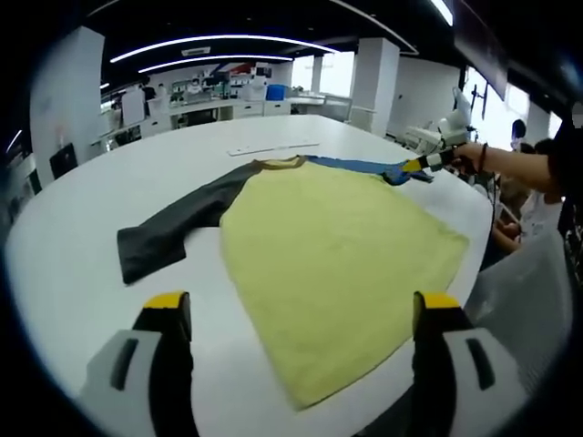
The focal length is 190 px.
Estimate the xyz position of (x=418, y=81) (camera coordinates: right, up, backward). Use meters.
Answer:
(2.991, 3.366, -3.255)

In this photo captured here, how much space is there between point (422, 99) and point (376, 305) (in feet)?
17.374

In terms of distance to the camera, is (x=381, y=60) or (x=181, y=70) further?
(x=181, y=70)

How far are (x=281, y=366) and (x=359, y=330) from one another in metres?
0.081

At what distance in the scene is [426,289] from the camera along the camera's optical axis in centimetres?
19.0

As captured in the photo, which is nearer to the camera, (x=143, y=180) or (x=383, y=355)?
(x=383, y=355)

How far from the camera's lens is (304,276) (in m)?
0.205

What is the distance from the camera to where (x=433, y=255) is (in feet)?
0.779

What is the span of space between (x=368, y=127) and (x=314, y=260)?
4247 millimetres

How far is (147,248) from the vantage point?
194 mm

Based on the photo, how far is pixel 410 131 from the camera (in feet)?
6.490

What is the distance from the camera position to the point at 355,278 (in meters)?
0.206

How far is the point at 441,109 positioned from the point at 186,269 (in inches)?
206.46

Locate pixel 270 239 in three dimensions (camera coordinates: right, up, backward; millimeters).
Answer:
(-39, -32, -247)

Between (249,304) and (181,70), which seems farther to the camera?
(181,70)

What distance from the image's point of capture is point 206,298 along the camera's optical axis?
170 mm

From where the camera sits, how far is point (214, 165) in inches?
16.93

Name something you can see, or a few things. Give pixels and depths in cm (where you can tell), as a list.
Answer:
- collar (281, 163): 43.7 cm
- thin pale strip (273, 147): 56.0 cm
- white table (82, 246)
- shirt (337, 255): 23.3 cm
